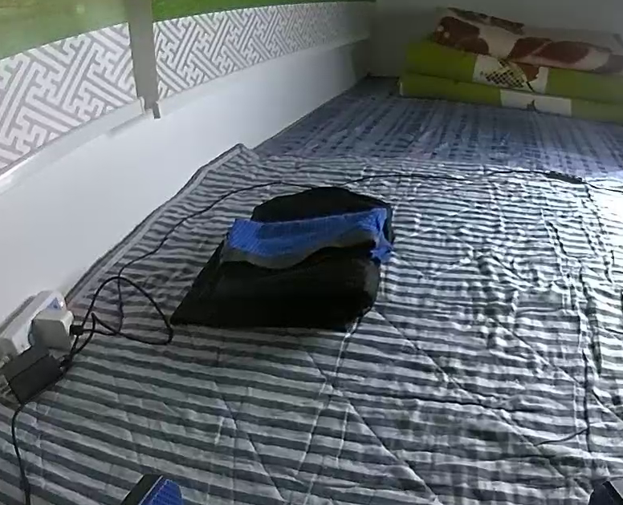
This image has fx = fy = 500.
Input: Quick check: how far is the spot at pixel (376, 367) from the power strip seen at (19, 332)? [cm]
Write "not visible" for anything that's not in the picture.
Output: About 46.3 cm apart.
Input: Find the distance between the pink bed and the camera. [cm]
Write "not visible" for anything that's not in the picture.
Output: not visible
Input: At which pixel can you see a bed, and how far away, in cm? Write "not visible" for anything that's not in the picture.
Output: (384, 397), 46.7 cm
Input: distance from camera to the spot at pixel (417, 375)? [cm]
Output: About 49.0 cm from the camera.
